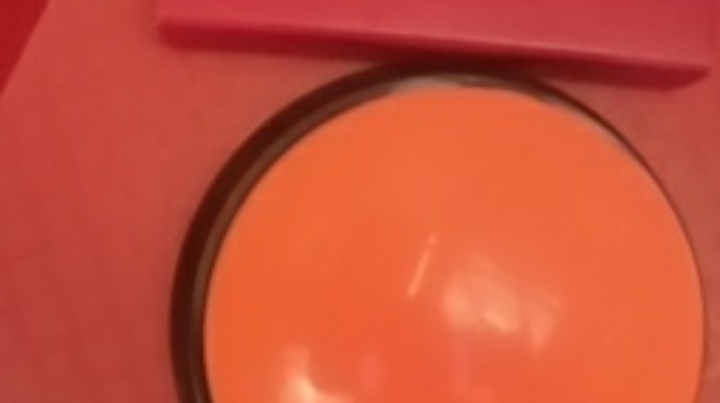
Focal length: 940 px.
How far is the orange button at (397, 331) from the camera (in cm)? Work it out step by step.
Physical size ~ 7.5 cm
Edges: (176, 331), (704, 331)
Size in the image = 704 - 176 = 528 px
Depth = focal length * physical size / size in the image = 940 * 7.5 / 528 = 13.4 cm
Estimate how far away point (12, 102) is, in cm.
15.1
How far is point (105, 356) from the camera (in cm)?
15.4
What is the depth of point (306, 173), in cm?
12.4
